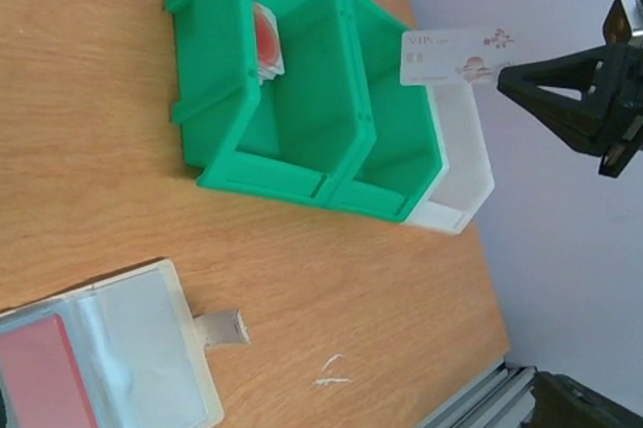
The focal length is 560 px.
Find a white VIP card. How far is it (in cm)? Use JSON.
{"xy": [464, 54], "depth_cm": 43.2}
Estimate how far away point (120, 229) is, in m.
0.328
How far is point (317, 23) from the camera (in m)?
0.444
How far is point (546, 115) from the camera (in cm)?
40.2
